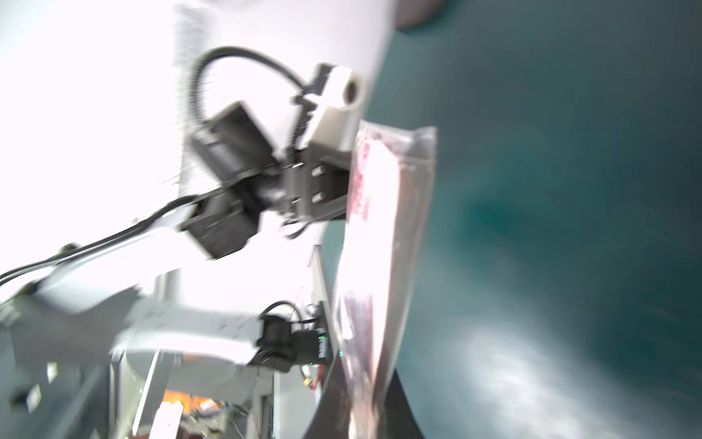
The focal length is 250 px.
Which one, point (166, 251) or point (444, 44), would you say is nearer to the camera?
point (166, 251)

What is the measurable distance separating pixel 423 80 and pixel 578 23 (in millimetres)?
205

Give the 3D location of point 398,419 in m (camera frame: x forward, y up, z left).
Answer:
(0.060, -0.047, -0.011)

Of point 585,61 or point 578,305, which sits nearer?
point 578,305

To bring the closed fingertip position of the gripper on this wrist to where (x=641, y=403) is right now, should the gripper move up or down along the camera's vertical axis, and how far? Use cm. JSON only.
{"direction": "down", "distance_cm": 3.9}

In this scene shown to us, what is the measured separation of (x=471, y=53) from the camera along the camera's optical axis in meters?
0.289

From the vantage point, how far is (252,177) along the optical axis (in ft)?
0.876

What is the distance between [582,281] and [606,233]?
3.1 centimetres

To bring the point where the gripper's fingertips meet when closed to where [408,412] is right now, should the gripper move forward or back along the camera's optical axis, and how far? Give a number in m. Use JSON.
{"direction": "back", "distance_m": 0.033}

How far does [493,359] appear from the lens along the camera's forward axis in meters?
0.195

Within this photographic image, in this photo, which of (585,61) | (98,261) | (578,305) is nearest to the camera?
(578,305)

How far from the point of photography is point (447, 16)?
0.349 meters

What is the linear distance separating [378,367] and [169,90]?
68.5 cm

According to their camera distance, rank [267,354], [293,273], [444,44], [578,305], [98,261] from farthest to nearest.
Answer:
[293,273] → [267,354] → [444,44] → [98,261] → [578,305]

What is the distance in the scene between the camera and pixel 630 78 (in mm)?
154

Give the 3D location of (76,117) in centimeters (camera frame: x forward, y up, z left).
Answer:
(51.0, 19.0, 57.9)

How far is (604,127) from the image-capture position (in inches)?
6.34

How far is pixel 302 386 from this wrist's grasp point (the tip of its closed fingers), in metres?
0.597

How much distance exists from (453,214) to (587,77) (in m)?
0.141

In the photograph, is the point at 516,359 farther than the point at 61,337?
No

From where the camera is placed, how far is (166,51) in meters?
0.503

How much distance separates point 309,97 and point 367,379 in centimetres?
22.2

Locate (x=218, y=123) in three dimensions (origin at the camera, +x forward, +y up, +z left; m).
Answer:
(0.241, 0.085, 0.134)

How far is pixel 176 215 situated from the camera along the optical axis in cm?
27.8

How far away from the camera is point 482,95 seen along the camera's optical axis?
0.262 metres

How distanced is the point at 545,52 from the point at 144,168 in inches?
29.89

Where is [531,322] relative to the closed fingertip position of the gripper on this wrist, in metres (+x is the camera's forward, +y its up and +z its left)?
(0.081, -0.021, -0.127)
